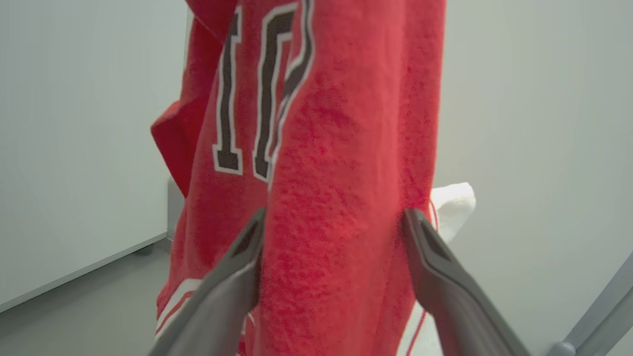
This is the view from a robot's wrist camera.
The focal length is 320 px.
In this image, the depth of pixel column 396, row 200 is roughly 11.1 cm.
The estimated depth of pixel column 505, row 241 from the camera is 58.1 cm.
The distance from pixel column 396, row 200 to pixel column 505, row 241 is 58.8 cm.
Relative to the camera, pixel column 632, row 350 sits at a depth of 51.9 cm.
The distance from the camera to pixel column 529, row 178 is 54.4 cm.
The 3D distance between pixel column 529, row 178 and pixel column 289, row 294 comes to 60.1 cm.
Comparing pixel column 289, row 294 and pixel column 145, row 337, the more distant object is pixel column 145, row 337.
